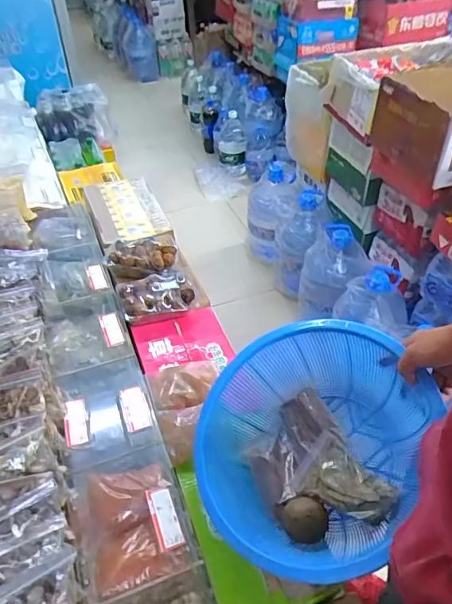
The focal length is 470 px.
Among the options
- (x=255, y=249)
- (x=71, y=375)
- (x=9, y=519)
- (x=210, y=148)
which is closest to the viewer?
(x=9, y=519)

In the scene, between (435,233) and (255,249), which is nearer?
(435,233)

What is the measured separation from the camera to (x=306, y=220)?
1754 mm

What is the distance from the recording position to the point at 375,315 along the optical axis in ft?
4.621

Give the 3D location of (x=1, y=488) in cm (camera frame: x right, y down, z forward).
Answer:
(-28.6, 23.8, 60.5)

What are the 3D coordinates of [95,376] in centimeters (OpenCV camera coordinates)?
(-24.8, 14.2, 90.4)

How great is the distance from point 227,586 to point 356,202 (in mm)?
1254

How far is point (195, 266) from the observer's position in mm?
2092

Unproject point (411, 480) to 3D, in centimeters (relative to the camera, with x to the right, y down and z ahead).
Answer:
(26.0, 25.1, 66.6)

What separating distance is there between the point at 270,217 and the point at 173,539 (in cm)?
143.4

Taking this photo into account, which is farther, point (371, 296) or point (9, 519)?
point (371, 296)

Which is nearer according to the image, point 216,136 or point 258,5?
point 258,5

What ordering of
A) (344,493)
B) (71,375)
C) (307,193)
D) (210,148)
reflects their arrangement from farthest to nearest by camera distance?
(210,148)
(307,193)
(71,375)
(344,493)

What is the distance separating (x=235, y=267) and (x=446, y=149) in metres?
1.119

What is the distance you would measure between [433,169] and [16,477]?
1114mm

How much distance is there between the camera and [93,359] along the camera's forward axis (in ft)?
2.976

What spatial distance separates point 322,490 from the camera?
26.33 inches

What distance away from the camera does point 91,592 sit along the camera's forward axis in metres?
0.619

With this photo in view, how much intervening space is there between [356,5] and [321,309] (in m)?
1.484

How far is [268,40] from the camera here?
7.236ft

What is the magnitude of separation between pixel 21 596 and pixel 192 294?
642 mm

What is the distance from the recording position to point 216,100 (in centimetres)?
269.0

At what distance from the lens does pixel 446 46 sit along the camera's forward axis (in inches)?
59.47
